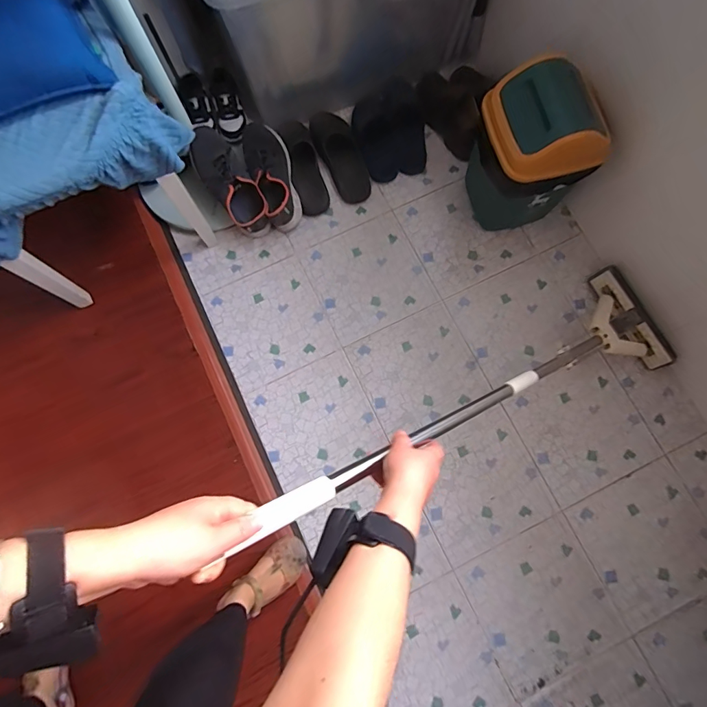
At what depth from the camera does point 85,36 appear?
0.800 m

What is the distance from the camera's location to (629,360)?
114.9cm

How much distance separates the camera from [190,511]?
0.351 meters

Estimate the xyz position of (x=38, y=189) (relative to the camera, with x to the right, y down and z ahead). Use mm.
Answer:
(-559, -291, 748)

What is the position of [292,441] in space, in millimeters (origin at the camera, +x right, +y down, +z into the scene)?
(-158, 227, 1085)

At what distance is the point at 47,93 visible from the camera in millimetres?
768

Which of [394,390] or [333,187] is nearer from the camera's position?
[394,390]

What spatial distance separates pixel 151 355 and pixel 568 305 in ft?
3.808

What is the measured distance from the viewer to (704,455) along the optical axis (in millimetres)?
1089

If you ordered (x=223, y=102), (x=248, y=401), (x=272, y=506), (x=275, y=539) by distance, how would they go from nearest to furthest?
(x=272, y=506) < (x=275, y=539) < (x=248, y=401) < (x=223, y=102)

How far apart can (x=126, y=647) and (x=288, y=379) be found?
709mm

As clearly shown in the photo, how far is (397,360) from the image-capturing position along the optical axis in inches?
44.72

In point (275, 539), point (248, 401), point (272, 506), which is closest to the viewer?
point (272, 506)

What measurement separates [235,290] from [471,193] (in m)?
0.747

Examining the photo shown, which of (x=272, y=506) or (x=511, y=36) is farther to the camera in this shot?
(x=511, y=36)

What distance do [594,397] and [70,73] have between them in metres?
1.360

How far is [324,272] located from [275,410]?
410mm

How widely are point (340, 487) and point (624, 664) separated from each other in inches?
40.42

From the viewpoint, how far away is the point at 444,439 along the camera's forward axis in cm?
109.0

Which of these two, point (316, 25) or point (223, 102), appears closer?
point (316, 25)

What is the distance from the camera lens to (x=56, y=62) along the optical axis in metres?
0.769

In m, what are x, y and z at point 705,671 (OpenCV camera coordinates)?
(0.830, 0.749, 0.991)

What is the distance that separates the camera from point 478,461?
42.25 inches
